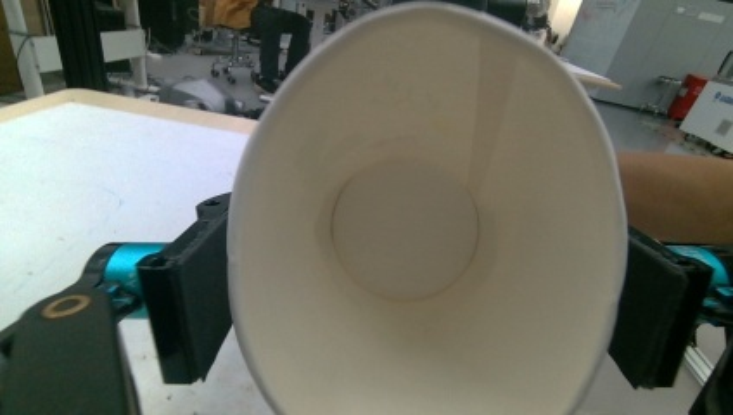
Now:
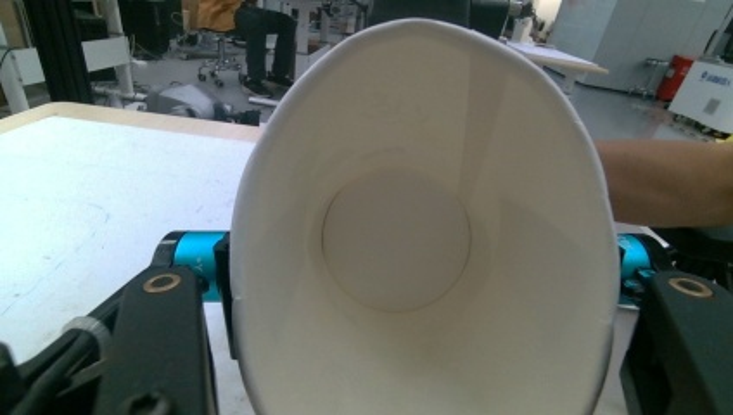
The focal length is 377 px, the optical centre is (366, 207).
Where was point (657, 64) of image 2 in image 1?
[670, 83]
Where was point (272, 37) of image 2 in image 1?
[286, 36]
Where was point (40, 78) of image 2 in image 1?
[57, 66]
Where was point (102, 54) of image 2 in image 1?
[119, 45]
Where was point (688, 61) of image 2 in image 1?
[702, 81]
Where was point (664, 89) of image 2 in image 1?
[676, 107]
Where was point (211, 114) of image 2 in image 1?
[223, 110]
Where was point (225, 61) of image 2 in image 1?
[239, 58]
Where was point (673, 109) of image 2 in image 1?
[684, 128]
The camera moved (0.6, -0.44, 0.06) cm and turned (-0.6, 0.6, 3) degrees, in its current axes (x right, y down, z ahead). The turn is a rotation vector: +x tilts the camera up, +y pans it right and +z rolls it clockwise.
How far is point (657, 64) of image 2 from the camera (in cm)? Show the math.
Same point in image 1: (670, 83)
Lens distortion: small
Corrected for the turn = (670, 83) rotated by (0.6, -0.6, -3) degrees = (658, 64)
Disparity in x = 658 - 657 = 1 px, too small to triangulate
Estimated depth ≈ 486.2 cm
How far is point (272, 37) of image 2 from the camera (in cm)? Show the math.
Same point in image 1: (286, 36)
Lens distortion: small
Corrected for the turn = (286, 36) rotated by (0.6, -0.6, -3) degrees = (272, 35)
Disparity in y = 35 - 37 = -2 px, too small to triangulate
Estimated depth ≈ 299.0 cm
